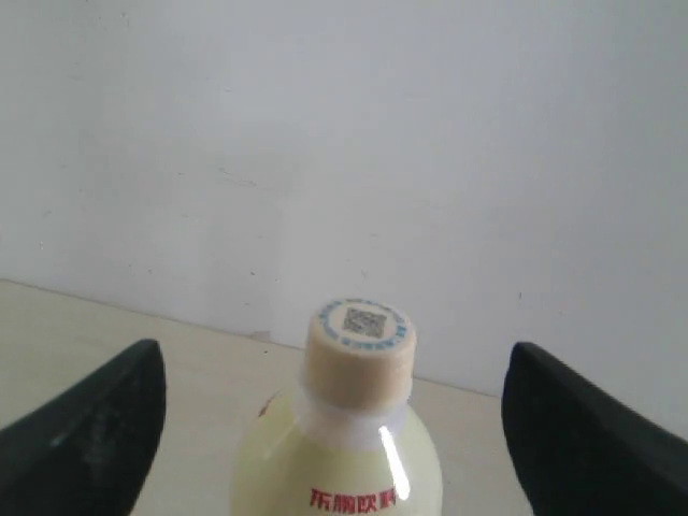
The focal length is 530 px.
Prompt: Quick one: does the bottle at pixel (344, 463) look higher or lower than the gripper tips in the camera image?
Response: lower

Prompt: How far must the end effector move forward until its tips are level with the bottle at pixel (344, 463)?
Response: roughly 0.3in

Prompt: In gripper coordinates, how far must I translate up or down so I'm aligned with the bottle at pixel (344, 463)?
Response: down 1.2in

